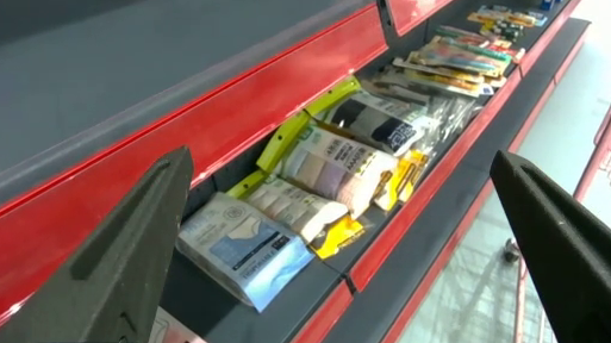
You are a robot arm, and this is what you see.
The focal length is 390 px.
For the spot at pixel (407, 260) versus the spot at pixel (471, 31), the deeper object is the spot at pixel (471, 31).
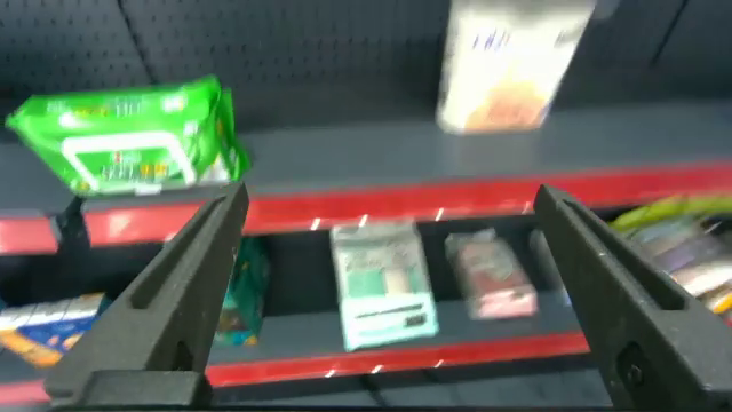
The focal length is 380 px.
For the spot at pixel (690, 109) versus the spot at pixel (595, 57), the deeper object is the spot at pixel (595, 57).
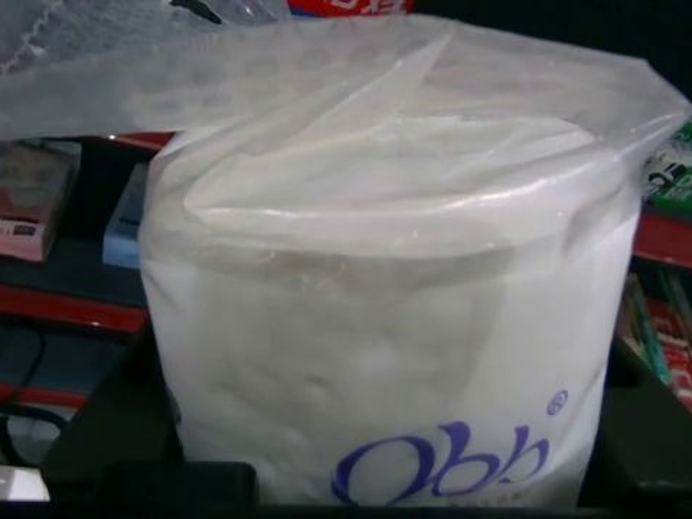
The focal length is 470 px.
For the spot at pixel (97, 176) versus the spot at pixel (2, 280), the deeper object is the spot at pixel (97, 176).
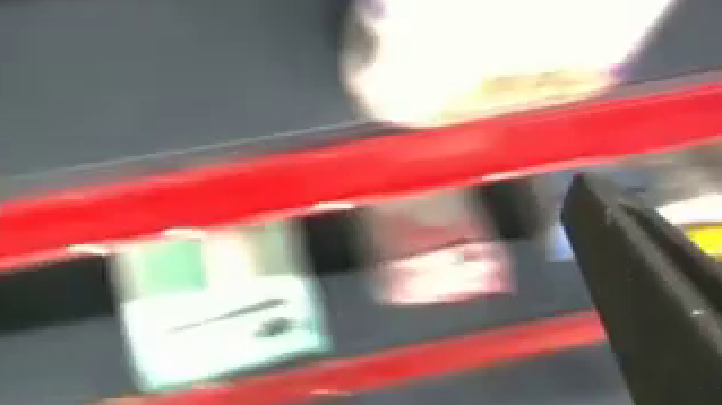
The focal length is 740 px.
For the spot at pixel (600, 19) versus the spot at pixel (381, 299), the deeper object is the spot at pixel (381, 299).
